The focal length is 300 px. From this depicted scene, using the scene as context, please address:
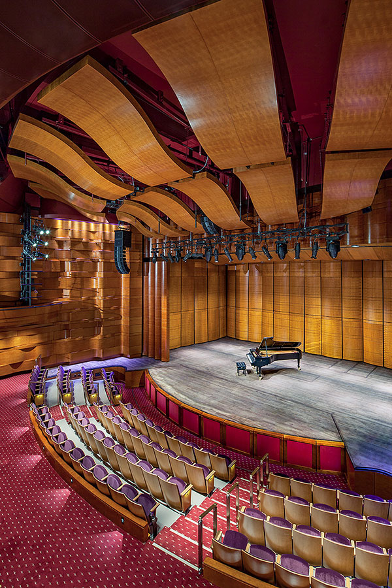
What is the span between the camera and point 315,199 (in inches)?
284

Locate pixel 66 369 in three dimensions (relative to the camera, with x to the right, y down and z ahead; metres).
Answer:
(-3.71, 2.16, 8.58)

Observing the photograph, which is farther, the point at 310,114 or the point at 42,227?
the point at 42,227

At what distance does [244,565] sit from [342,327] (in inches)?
308

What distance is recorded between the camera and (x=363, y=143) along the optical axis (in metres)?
3.66

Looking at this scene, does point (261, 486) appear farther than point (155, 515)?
Yes

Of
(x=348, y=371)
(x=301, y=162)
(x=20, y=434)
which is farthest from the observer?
(x=348, y=371)

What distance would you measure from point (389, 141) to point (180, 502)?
4.79 metres

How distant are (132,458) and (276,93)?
14.9ft

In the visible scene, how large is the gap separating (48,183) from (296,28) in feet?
18.0

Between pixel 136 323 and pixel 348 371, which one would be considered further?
pixel 136 323

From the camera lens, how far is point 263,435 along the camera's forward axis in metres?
4.93

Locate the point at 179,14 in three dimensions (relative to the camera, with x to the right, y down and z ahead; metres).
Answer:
(-0.12, -2.13, 2.29)

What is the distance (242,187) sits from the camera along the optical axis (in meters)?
7.90

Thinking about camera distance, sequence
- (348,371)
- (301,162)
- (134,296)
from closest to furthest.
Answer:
(301,162) → (348,371) → (134,296)

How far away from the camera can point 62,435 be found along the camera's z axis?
4297 mm

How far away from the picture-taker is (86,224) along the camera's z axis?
923cm

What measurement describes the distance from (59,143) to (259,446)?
18.5ft

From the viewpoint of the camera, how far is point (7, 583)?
2441 mm

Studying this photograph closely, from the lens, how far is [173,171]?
455cm

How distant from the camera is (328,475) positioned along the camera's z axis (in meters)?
4.64

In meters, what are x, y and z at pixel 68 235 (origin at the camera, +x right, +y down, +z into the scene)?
(-3.78, -1.74, 8.94)

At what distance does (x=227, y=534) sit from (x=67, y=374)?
220 inches
